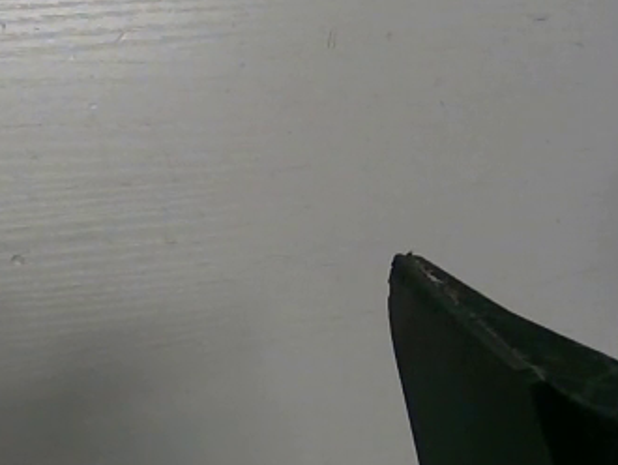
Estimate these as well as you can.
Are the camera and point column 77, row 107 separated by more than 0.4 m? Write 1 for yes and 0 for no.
0

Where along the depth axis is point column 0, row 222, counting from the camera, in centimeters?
approximately 23.7 cm

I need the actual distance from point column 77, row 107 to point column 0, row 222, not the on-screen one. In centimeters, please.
approximately 4.7 cm

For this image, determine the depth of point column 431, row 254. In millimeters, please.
approximately 318 mm

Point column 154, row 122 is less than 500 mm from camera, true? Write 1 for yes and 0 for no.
1

